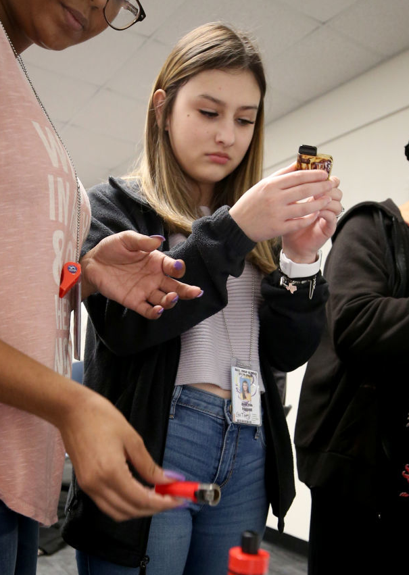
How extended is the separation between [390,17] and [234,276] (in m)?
2.57

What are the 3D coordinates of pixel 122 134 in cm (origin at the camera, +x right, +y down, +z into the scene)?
(-63, -115, 472)

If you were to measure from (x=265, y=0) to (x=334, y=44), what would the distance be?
533 millimetres

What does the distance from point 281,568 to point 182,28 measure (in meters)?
2.98

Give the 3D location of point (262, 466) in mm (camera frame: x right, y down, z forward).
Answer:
(108, 336, 1070)

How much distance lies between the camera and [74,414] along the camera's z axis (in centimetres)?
55

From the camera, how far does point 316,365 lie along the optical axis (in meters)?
1.37

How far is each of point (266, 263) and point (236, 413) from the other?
34 centimetres

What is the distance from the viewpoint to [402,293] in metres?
1.35

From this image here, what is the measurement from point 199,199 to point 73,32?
0.47 meters

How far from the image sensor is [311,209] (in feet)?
3.21

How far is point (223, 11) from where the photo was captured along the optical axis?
122 inches

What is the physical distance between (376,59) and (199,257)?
9.54 feet

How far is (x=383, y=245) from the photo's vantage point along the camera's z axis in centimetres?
137

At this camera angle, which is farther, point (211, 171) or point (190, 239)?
point (211, 171)

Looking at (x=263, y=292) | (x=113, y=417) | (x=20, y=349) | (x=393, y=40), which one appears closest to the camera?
(x=113, y=417)

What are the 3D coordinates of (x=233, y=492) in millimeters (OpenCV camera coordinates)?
(51, 359, 994)

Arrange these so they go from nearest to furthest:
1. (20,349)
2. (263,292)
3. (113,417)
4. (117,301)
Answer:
(113,417), (20,349), (117,301), (263,292)

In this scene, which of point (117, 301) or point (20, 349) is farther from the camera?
point (117, 301)

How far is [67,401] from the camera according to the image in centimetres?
56

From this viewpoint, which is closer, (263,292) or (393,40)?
(263,292)

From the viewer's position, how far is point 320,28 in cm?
317

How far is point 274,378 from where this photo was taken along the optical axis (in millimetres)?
1164
